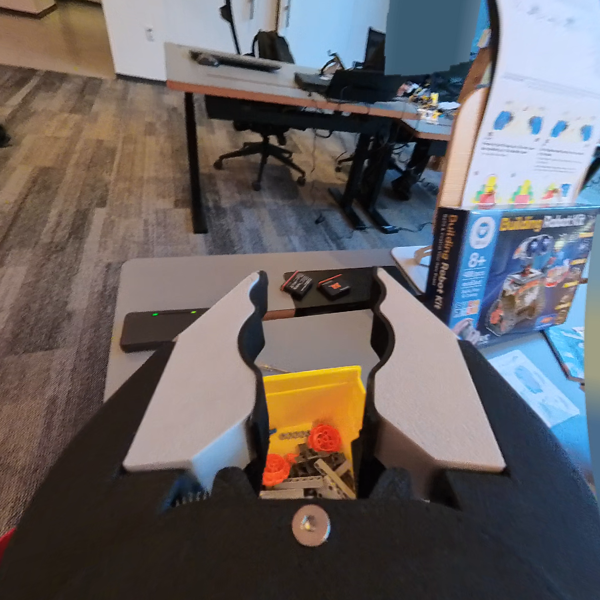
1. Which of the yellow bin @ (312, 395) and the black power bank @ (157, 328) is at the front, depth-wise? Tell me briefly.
The closer one is the yellow bin.
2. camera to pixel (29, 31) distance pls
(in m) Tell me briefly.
Looks like 4.37m.
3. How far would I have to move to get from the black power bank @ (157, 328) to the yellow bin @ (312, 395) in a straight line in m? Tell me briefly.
0.24m or so.
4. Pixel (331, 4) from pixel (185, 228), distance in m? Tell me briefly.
It comes to 3.52m.
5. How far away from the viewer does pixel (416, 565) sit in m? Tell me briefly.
0.04m from the camera.
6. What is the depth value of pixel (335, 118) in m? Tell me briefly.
1.59m or so.
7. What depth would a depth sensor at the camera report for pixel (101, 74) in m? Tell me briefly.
The camera is 3.64m from pixel (101, 74).
